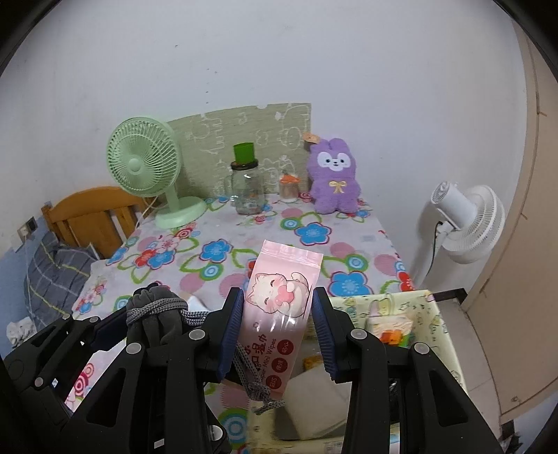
Distance from camera: which is greater, the surface at (133,182) or the surface at (186,291)?
The surface at (133,182).
Tell me: the green fan located at (145,164) or the surface at (104,181), which is nearer the camera?
The green fan located at (145,164).
distance from camera to the surface at (303,100), in millimeters?
511 mm.
Estimate how far from the lens the surface at (297,222) is. In millimeters, please.
523 mm.
Estimate the camera's range to the surface at (308,344). In millimeters, please.
246 mm.
Let me know the depth of the surface at (153,265). In millimeters, please.
423 mm.
